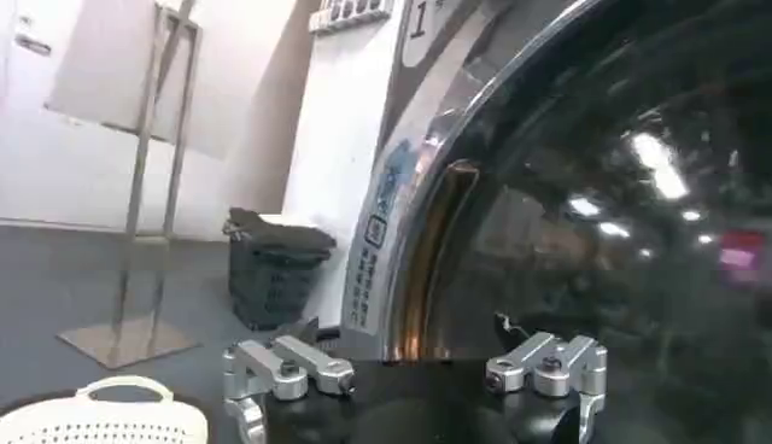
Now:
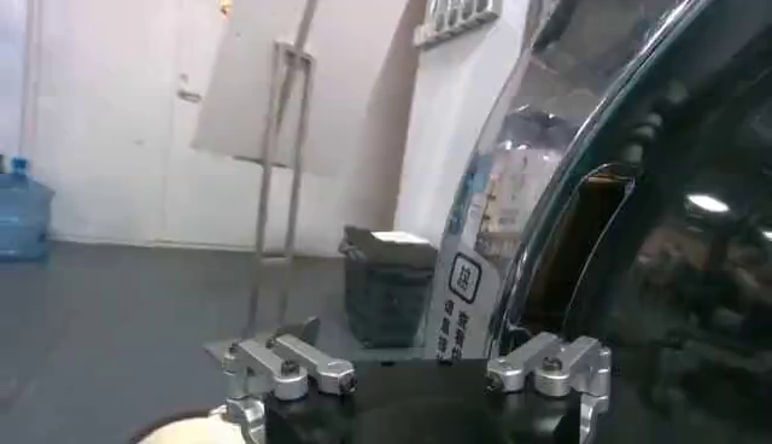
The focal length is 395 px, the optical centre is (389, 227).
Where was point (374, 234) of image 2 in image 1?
[261, 216]
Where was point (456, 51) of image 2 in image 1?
[350, 42]
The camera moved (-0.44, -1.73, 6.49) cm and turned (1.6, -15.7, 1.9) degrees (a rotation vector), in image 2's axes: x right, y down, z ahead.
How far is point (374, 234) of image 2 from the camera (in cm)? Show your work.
In image 1: (261, 216)
Lens distortion: small
With the camera's turn undone = (261, 216) rotated by (-1.6, 15.7, -1.9) degrees = (373, 230)
Parallax in y = 230 - 234 = -4 px, too small to triangulate
Estimated depth ≈ 186.7 cm
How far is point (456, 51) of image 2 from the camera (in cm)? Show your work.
In image 1: (350, 42)
Lens distortion: small
With the camera's turn undone = (350, 42) rotated by (-1.6, 15.7, -1.9) degrees = (453, 53)
Parallax in x = 453 - 456 = -3 px, too small to triangulate
Estimated depth ≈ 162.4 cm
